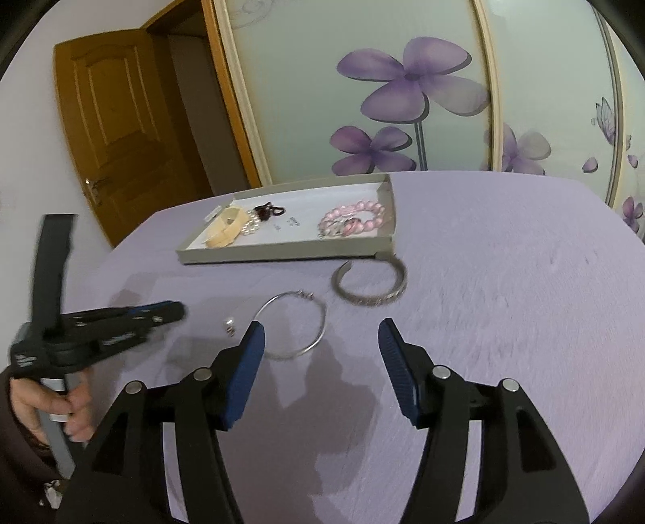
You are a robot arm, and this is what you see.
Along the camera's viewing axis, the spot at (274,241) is 0.319 metres out.
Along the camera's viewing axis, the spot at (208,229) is 0.379 metres out.
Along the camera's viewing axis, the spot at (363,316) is 0.197 metres out.
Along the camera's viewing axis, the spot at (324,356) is 0.175 metres out.
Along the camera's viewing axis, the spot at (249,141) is 0.764 metres out.
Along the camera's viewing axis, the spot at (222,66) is 0.583 metres out.
